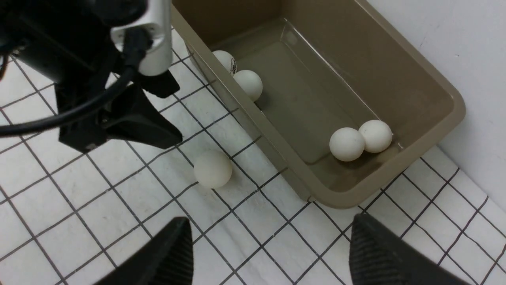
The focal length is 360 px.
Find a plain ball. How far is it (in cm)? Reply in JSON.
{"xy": [346, 143], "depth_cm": 40.7}
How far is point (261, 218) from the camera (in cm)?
38.0
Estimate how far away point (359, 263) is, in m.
0.11
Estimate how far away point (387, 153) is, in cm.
44.0
